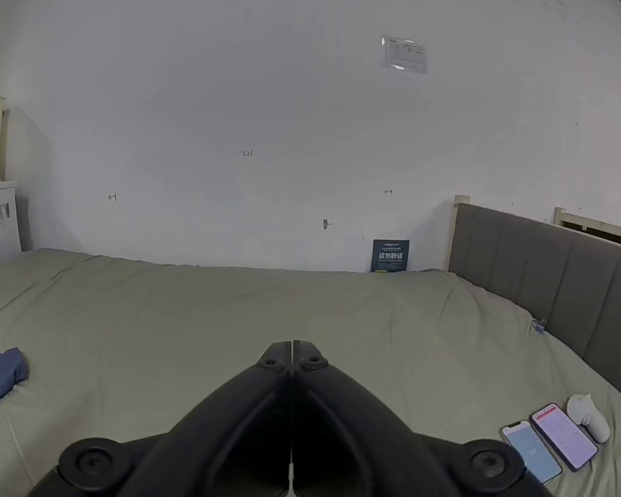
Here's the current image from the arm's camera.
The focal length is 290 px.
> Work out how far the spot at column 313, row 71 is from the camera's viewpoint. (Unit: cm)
105.2
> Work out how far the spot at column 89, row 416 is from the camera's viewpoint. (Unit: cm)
33.3
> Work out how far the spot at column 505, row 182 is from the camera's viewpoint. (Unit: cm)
124.8
